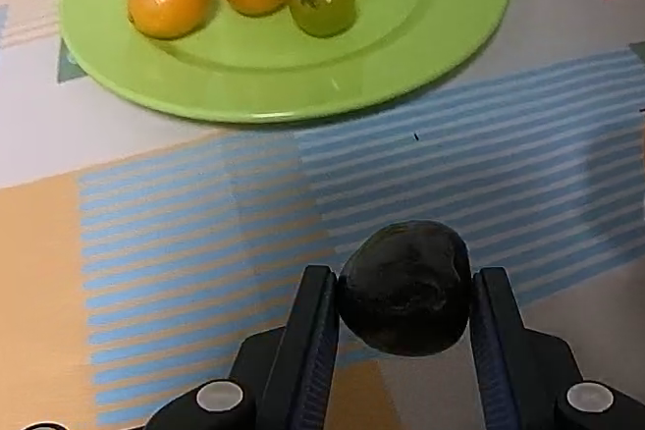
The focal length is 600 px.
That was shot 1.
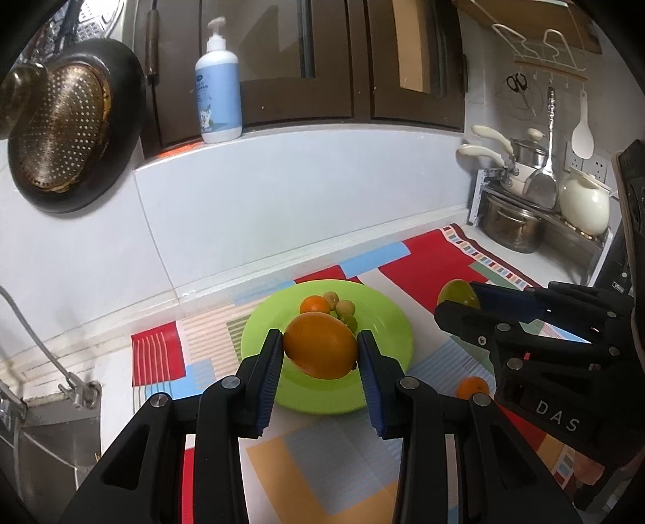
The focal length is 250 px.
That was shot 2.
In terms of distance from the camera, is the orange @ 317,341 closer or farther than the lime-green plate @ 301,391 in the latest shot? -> Closer.
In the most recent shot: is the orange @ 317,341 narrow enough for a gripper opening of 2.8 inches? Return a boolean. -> True
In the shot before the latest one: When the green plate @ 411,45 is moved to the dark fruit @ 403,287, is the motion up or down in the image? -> Down.
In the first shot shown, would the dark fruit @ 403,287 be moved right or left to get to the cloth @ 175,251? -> Left.
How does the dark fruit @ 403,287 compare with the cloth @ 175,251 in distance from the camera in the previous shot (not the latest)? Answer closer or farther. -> Closer.
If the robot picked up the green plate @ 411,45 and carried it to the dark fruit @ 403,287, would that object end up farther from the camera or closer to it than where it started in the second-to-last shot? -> Closer.
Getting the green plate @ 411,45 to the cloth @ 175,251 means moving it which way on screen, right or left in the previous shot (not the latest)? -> Left.
